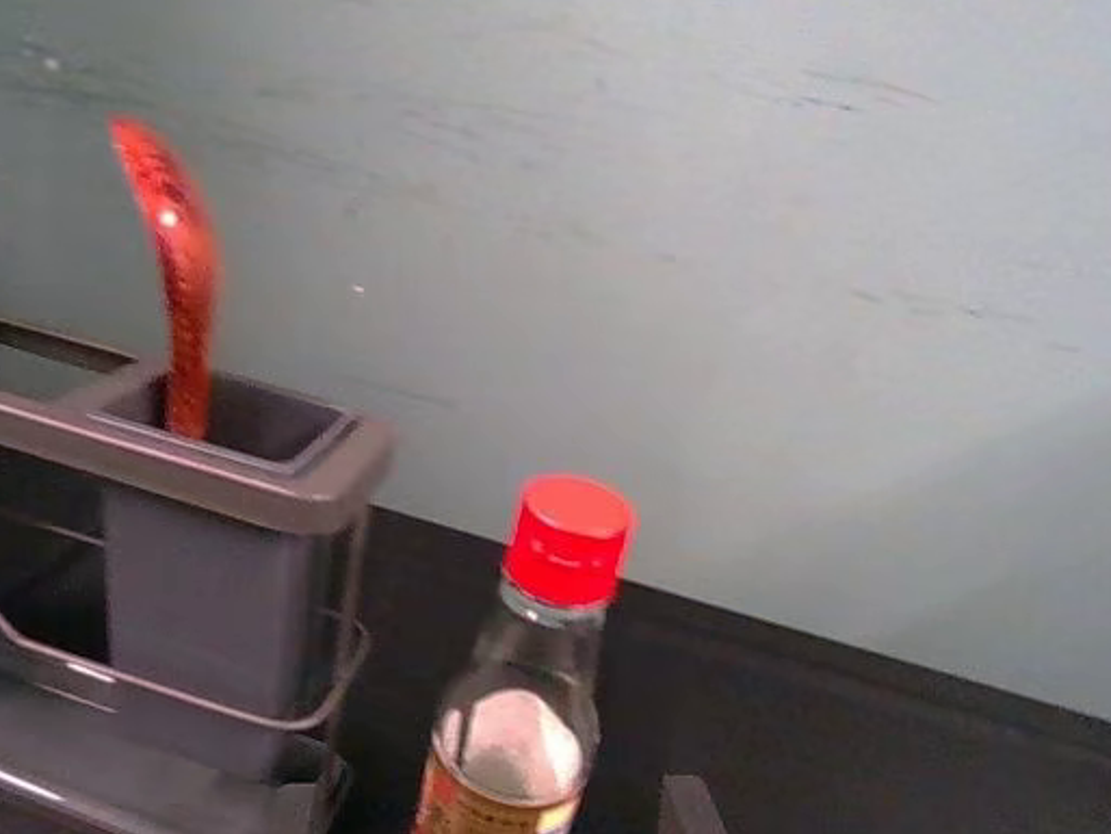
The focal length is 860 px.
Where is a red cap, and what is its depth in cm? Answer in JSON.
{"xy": [566, 555], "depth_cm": 20.7}
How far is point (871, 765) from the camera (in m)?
0.401
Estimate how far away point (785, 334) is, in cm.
71.1
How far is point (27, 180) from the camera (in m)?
0.849
